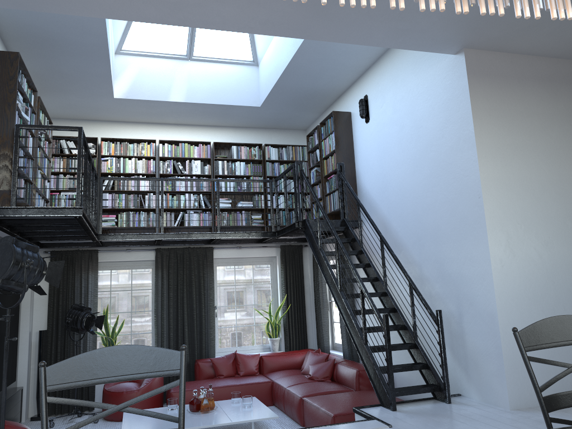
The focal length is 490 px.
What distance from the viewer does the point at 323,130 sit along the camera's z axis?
7.66m

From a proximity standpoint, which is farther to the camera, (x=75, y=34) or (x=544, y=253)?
(x=75, y=34)

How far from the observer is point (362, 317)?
4.94 metres

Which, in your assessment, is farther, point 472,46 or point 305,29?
point 472,46

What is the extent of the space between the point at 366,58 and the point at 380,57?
0.19 meters

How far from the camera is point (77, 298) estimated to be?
7492 millimetres

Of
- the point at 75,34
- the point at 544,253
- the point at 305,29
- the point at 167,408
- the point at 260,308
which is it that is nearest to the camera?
the point at 305,29

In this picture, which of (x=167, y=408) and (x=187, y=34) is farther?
(x=187, y=34)

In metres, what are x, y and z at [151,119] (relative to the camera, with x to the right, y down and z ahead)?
(-2.25, -1.26, 8.27)

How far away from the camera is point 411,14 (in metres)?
4.15

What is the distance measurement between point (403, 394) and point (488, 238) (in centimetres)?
162

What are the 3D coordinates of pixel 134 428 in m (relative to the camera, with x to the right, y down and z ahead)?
(-1.62, 2.51, 5.30)

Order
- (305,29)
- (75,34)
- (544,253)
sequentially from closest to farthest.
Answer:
(305,29) → (544,253) → (75,34)

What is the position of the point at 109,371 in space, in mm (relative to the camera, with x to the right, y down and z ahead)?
(-513, 515, 1440)

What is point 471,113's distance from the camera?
184 inches

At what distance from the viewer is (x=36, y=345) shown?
731 cm

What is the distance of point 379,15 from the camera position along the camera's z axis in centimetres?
415

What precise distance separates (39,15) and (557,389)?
614 centimetres

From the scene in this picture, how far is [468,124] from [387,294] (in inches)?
82.8

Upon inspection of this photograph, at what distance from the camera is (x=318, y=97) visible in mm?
7696

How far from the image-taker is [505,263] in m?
4.45

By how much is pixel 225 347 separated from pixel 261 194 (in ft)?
8.63

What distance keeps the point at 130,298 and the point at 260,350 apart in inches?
90.9
